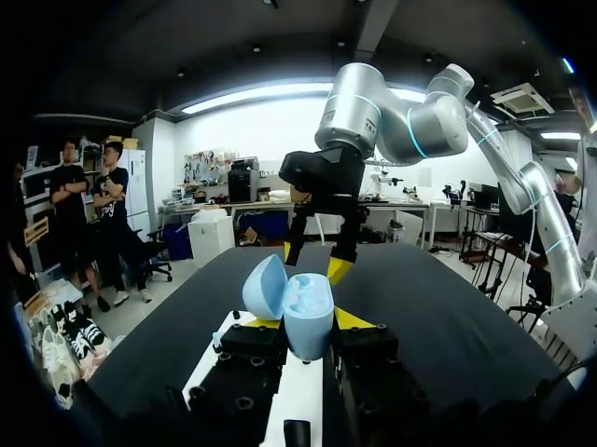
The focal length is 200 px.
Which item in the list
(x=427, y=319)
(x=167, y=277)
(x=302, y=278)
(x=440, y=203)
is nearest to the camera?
(x=302, y=278)

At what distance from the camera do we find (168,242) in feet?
7.876

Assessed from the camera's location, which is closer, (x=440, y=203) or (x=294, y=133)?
(x=440, y=203)

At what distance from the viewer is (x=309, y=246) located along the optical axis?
66.9 cm

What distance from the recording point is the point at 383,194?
103.04 inches

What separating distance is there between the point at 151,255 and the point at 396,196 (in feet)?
10.929

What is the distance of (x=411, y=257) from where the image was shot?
0.535 m

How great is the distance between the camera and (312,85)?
7.156 feet

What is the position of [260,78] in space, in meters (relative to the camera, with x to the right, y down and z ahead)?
(-0.772, -2.349, 2.197)

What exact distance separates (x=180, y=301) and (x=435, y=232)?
3736 mm

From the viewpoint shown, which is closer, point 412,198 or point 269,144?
point 412,198

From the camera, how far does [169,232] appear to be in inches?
97.12

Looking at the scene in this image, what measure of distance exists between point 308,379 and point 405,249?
550 mm

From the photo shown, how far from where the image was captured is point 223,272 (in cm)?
47.7

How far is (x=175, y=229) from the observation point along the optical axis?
2627mm

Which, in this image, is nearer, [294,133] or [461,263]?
[461,263]

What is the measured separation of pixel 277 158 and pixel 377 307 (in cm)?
300.3

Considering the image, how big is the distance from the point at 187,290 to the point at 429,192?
9.263ft

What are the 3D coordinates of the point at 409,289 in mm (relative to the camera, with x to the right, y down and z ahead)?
(208, 116, 371)

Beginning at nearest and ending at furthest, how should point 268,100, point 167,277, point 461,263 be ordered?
1. point 167,277
2. point 461,263
3. point 268,100

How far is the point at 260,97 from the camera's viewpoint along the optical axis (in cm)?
269.2

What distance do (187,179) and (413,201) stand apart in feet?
12.422

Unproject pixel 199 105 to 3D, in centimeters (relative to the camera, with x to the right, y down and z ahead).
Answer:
(-182.5, -208.8, 228.3)
